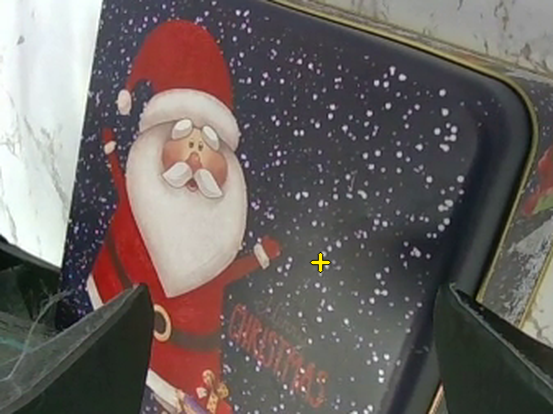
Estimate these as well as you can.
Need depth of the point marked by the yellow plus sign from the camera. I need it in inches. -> 6.7 in
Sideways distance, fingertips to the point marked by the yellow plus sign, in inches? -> right by 0.3 in
